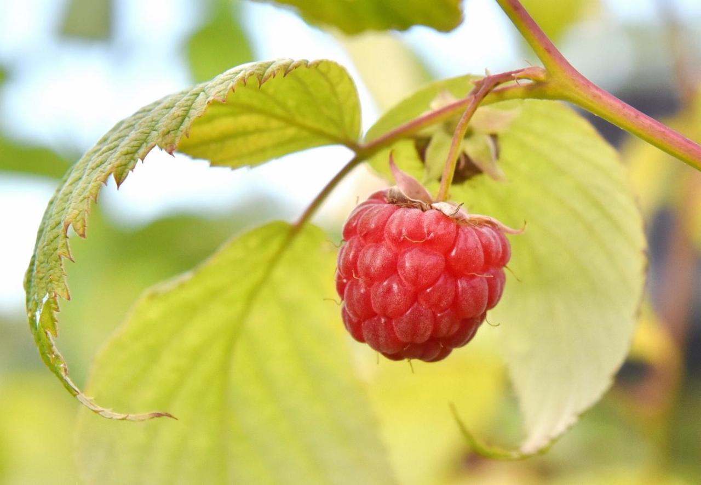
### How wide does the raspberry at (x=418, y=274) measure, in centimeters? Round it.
2

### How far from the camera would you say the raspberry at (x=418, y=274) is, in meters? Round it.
0.13

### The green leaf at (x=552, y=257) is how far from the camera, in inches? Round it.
6

